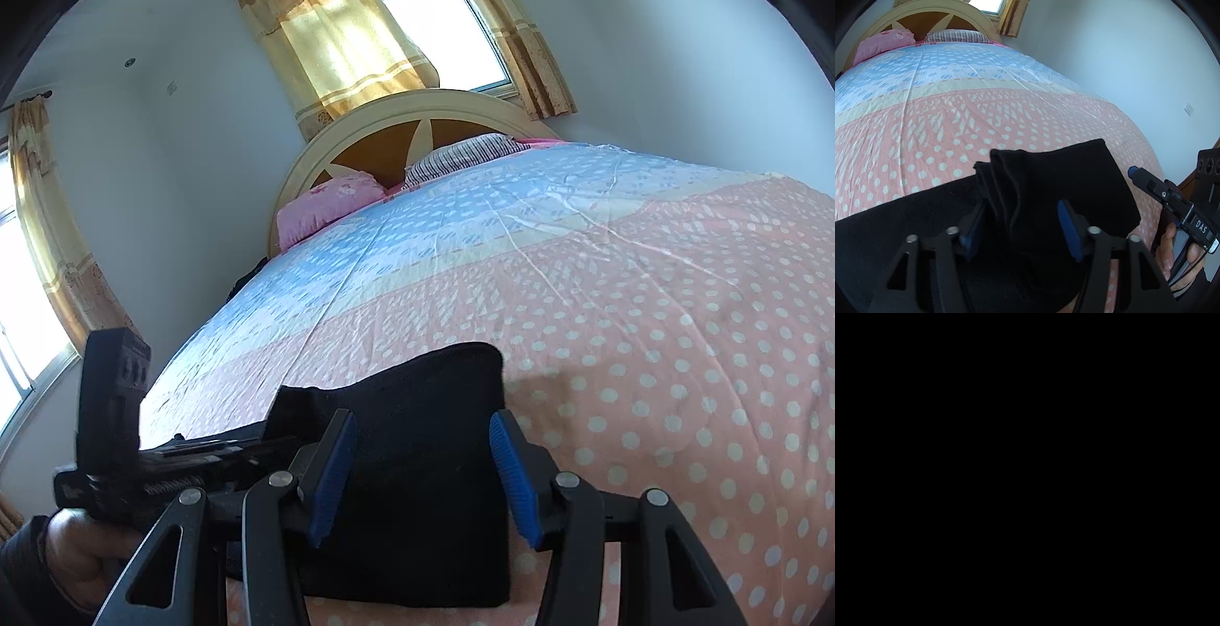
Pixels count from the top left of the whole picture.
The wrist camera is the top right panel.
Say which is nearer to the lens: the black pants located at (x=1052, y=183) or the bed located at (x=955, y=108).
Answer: the black pants
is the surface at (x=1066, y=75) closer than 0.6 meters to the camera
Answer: no
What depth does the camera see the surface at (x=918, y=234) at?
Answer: 86 millimeters
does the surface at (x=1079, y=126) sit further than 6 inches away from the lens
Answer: yes
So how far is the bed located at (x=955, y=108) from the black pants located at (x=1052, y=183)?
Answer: 199 millimeters
